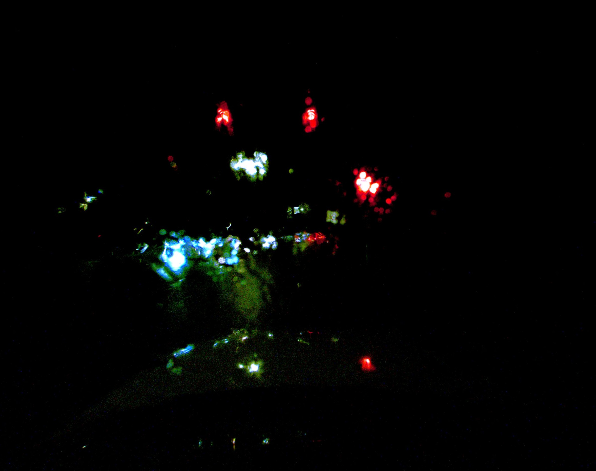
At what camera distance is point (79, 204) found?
26873 mm

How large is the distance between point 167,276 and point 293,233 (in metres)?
61.2

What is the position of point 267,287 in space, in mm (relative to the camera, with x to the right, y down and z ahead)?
(-937, 1587, 7622)

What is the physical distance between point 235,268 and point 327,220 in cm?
1385

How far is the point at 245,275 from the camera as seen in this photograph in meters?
9.75

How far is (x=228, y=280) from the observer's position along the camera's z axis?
8822 mm

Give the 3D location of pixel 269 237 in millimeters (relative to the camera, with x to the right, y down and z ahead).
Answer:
(-6486, 468, 56508)

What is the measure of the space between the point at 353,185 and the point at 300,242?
201ft

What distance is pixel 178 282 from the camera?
8576mm

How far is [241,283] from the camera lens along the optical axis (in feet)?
26.6

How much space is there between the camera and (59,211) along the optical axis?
85.0 ft

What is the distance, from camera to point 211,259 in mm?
19431

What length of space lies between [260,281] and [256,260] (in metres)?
8.13

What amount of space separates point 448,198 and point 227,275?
782 cm

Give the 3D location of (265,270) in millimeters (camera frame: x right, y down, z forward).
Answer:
(-1447, 1538, 10884)

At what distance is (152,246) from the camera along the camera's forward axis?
35.6m

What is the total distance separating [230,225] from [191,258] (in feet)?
12.5

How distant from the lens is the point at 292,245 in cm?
7078
